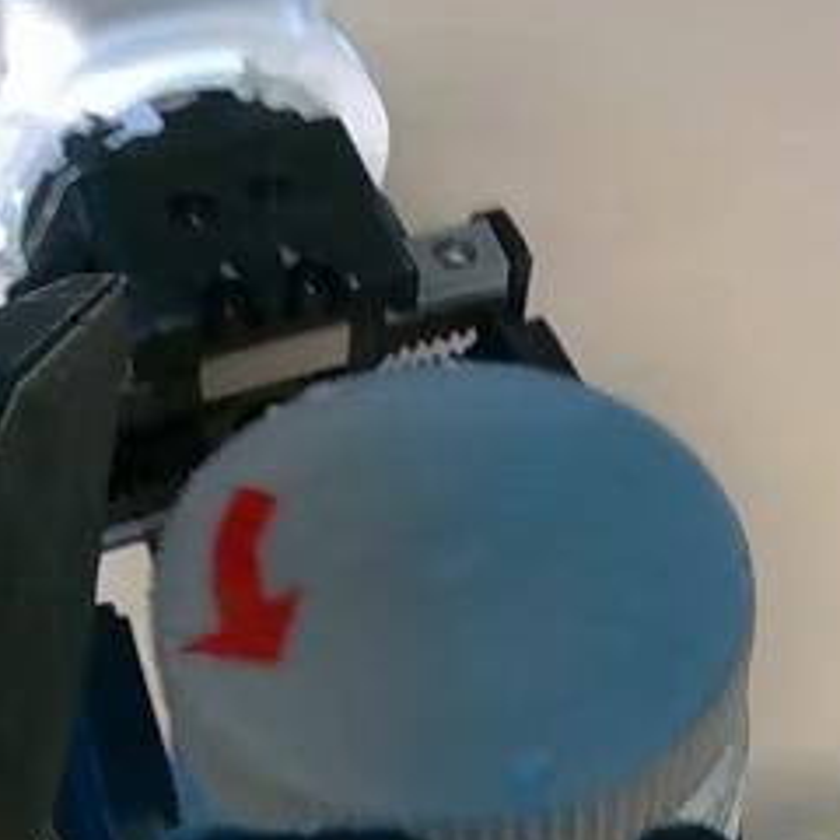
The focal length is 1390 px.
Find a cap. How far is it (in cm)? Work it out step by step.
Pixel: (463, 610)
Edges: (155, 621), (754, 621)
Apparent size = 754 - 155 = 599 px
True size ~ 5.3 cm
Distance = focal length * true size / apparent size = 1390 * 5.3 / 599 = 12.3 cm
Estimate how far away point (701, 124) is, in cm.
51.1
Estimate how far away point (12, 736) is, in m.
0.092
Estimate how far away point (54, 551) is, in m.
0.104
